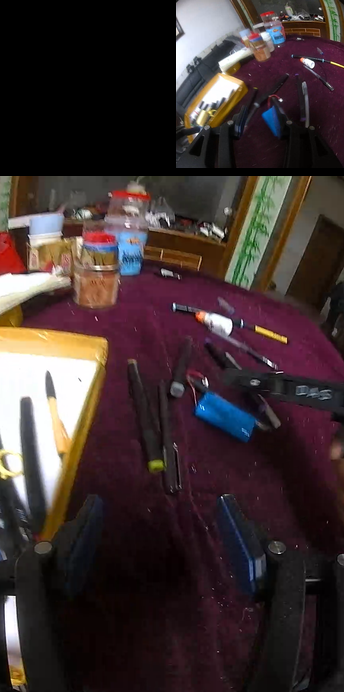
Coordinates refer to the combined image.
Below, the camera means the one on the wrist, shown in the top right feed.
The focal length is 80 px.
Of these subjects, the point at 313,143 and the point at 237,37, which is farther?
the point at 237,37

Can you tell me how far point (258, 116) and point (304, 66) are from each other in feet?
0.759

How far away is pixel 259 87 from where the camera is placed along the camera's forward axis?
0.883 feet

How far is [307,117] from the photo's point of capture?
142 millimetres

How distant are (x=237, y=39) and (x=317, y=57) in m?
1.302

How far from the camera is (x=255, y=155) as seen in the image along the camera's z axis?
127 millimetres

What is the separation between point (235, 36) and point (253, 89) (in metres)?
1.423

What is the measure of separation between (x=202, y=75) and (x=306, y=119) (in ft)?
4.220

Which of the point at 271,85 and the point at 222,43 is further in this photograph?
the point at 222,43

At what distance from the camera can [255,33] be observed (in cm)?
30.4

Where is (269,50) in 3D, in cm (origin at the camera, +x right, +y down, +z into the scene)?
(5.3, -18.4, 40.3)

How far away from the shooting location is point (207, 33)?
1.008m

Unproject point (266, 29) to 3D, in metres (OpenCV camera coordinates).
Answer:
(0.040, -0.310, 0.374)

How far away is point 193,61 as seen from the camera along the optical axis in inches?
36.48

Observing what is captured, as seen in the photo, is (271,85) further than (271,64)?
No

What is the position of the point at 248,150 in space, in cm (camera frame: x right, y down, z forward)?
(-2.5, 15.8, 13.8)

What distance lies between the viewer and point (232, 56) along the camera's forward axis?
47.0 cm

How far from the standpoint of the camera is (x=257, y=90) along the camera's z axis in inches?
10.19

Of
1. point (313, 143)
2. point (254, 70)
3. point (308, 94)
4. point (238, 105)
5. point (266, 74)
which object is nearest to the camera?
point (313, 143)

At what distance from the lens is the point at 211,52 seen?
111.1 centimetres

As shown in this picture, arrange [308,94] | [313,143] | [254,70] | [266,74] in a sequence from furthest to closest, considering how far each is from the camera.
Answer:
[254,70] > [266,74] > [308,94] > [313,143]

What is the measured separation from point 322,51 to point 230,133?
1.507ft
